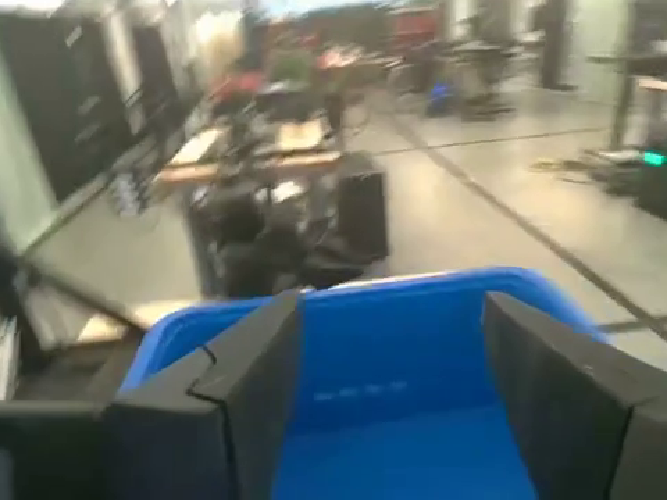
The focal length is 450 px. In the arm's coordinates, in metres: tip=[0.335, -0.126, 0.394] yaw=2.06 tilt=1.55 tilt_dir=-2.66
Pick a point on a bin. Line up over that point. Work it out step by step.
Bin: pixel (378, 363)
Going straight down, the gripper lands: below the image
Gap right in the image ≈ 0.013 m
Gap up in the image ≈ 0.354 m
Image right, in the arm's axes = (cos(yaw), sin(yaw)) = (cos(2.06), sin(2.06)) = (-0.470, 0.883)
Image up, in the arm's axes = (-sin(yaw), cos(yaw)) = (-0.883, -0.470)
Move = gap right * image right + gap up * image up = 0.013 * (-0.470, 0.883) + 0.354 * (-0.883, -0.470) = (-0.319, -0.155) m
New position = tip + move = (0.335, -0.126) + (-0.319, -0.155) = (0.016, -0.281) m
Length of the move = sqrt((-0.319)^2 + (-0.155)^2) = 0.355 m
Lined up to begin with (within 0.02 m)? 0.355 >= 0.02, so no
